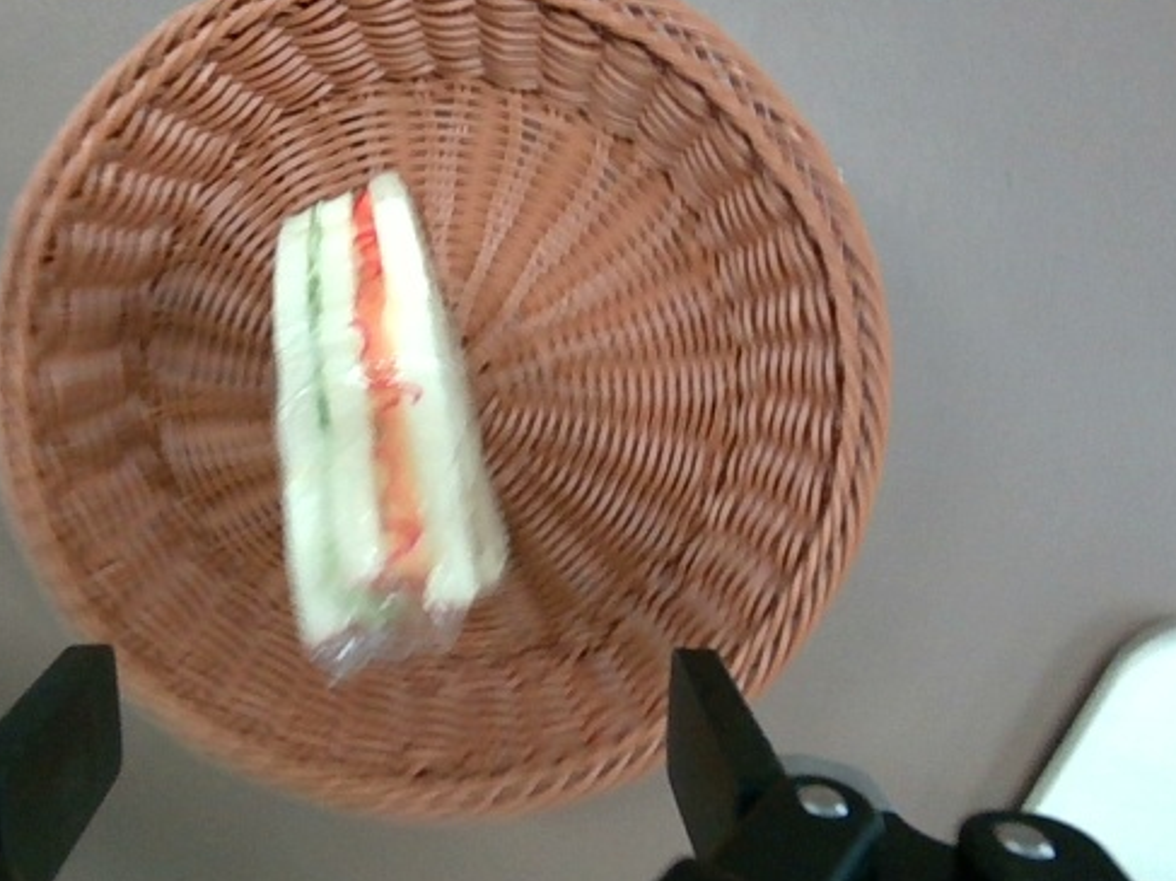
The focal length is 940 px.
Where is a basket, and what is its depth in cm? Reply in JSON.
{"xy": [706, 327], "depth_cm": 33.7}
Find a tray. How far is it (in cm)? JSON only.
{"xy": [1165, 737], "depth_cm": 37.0}
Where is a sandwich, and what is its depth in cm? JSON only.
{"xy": [380, 423], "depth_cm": 25.8}
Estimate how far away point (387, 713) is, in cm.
34.7
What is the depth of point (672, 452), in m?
0.345
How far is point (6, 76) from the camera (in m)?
0.337
